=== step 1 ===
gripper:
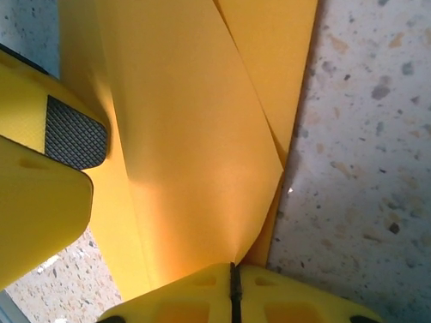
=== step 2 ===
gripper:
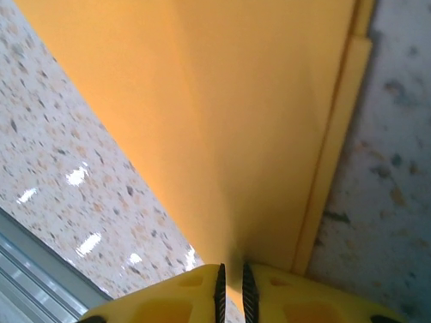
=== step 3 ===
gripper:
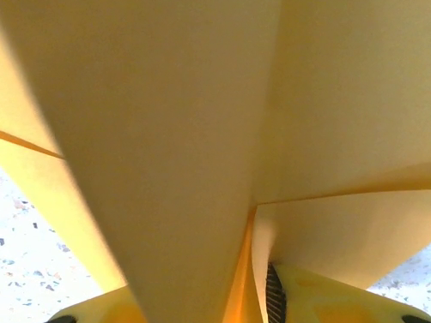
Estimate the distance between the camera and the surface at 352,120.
Approx. 2.9 in.
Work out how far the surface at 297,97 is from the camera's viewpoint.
Approx. 2.9 in.
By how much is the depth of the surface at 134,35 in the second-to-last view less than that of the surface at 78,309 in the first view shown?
3.6 in.
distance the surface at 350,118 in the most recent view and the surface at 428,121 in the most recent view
Approx. 0.7 in.
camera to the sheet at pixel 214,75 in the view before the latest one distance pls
Approx. 2.7 in.
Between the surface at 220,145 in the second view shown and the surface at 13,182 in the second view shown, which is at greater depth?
The surface at 13,182 in the second view shown.
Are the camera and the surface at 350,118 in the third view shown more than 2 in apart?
Yep.
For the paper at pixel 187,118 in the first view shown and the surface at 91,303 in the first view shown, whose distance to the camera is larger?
The surface at 91,303 in the first view shown.
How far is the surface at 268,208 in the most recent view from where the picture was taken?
Approx. 3.3 in.
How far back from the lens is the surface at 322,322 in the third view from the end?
Approx. 2.5 in.
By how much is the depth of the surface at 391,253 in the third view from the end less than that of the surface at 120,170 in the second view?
1.6 in.
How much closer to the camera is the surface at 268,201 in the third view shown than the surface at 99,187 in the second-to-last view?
1.3 in.
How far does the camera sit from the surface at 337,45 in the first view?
Approx. 2.5 in.
